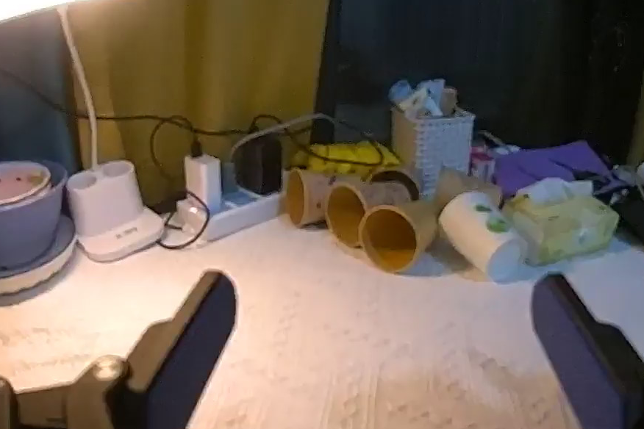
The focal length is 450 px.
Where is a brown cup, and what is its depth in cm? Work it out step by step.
Location: (348, 200)
Edge pixels: (330, 229), (383, 182)
Span in the image = √((383 − 330)² + (229 − 182)²) = 71 px
Physical span ≈ 8.3 cm
Distance = focal length × physical span ÷ span in the image = 450 × 8.3 ÷ 71 = 52.6 cm
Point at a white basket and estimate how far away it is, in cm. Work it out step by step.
Location: (434, 143)
Edge pixels: (396, 151), (470, 152)
Span in the image = √((470 − 396)² + (152 − 151)²) = 74 px
Physical span ≈ 10.8 cm
Distance = focal length × physical span ÷ span in the image = 450 × 10.8 ÷ 74 = 65.7 cm
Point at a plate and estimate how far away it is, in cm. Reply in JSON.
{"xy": [1, 283], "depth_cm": 30.0}
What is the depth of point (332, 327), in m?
0.364
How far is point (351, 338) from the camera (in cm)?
35.3
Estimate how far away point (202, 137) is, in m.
0.522
